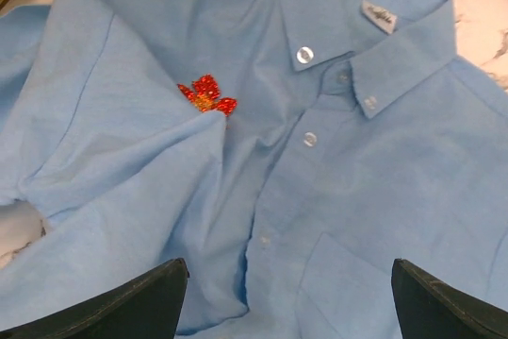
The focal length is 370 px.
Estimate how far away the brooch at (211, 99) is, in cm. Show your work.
Real size ≈ 3.4 cm
Opposite edges: (194, 82), (227, 115)
Size in pixels = √((227 - 194)² + (115 - 82)²) = 47 px
Distance from the camera = focal length · real size / size in pixels = 370 · 3.4 / 47 = 26.8 cm
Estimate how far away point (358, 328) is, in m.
0.284
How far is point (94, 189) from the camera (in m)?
0.189
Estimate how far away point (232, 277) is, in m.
0.205
